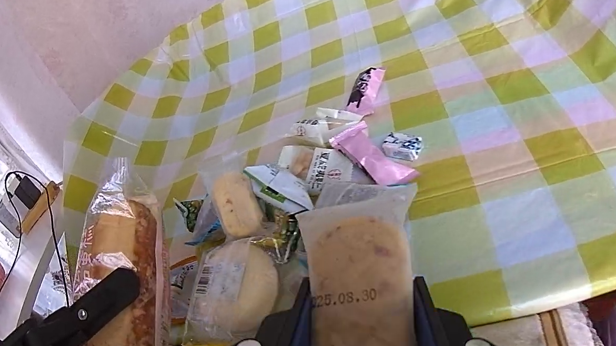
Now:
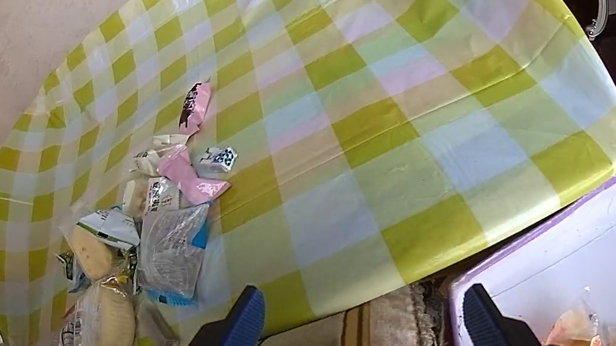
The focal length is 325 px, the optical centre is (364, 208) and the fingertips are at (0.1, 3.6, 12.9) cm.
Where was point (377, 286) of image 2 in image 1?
[571, 294]
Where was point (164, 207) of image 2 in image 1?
[333, 180]
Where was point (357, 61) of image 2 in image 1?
[539, 87]
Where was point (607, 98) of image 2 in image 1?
out of view
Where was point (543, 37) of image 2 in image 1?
out of view
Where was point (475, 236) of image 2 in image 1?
out of view
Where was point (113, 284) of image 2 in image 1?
[264, 246]
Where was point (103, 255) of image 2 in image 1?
[253, 213]
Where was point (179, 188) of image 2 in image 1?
[359, 164]
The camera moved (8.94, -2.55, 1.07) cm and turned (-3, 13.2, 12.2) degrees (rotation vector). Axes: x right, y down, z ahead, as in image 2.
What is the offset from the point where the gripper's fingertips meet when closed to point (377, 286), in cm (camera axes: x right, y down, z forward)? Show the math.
In image 1: (571, 294)
Lens distortion: too large to triangulate
Estimated depth ≈ 18.9 cm
Right of the camera ≈ 0.7 cm
Down from the camera ≈ 4.7 cm
From the fingertips = (right, down, depth) - fingertips = (0.7, 4.7, 18.9) - (0.1, 3.6, 12.9) = (0.6, 1.1, 6.0) cm
If I closed now, would that point be between the fingertips? no
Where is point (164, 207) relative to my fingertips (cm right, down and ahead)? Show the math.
In image 1: (333, 180)
Lens distortion: too large to triangulate
Estimated depth ≈ 26.9 cm
Right of the camera ≈ -19.2 cm
Down from the camera ≈ -0.1 cm
From the fingertips = (right, down, depth) - fingertips = (-19.2, -0.1, 26.9) - (0.1, 3.6, 12.9) = (-19.3, -3.7, 14.0) cm
If I closed now, would that point be between the fingertips? no
